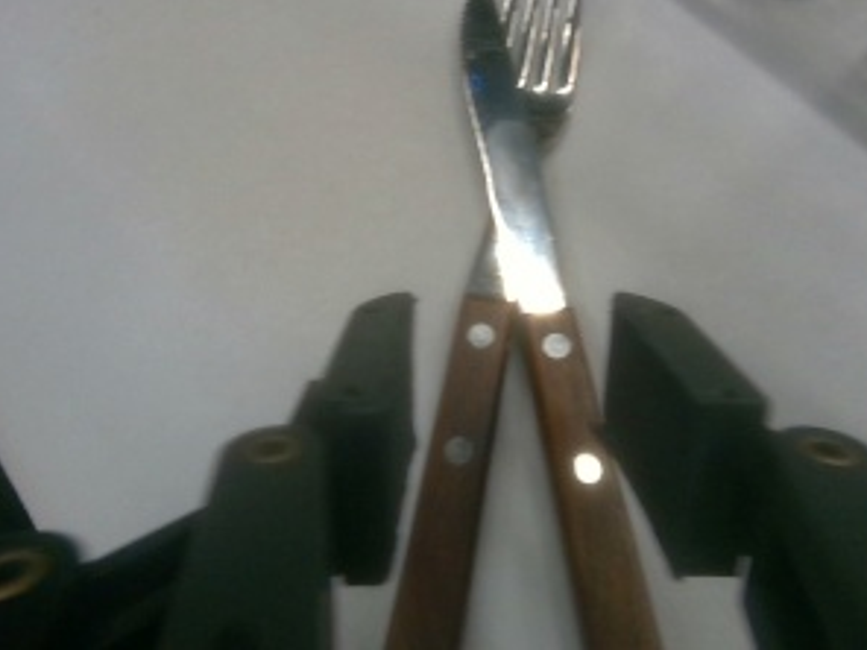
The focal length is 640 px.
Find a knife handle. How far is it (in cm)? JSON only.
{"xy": [434, 584], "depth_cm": 10.6}
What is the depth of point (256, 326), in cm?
16.5
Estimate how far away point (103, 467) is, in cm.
15.6
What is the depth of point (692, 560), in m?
0.075
